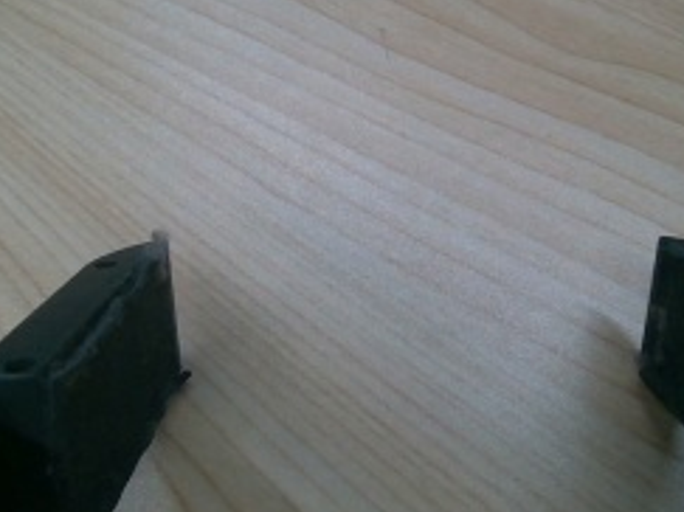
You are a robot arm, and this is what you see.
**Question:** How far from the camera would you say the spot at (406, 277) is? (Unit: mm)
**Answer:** 115 mm

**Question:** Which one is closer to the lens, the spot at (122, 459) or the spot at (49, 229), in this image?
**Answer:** the spot at (122, 459)

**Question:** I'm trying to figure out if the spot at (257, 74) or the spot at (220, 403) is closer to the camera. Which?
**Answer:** the spot at (220, 403)

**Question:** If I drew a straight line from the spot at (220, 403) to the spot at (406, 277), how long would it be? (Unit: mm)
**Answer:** 40 mm

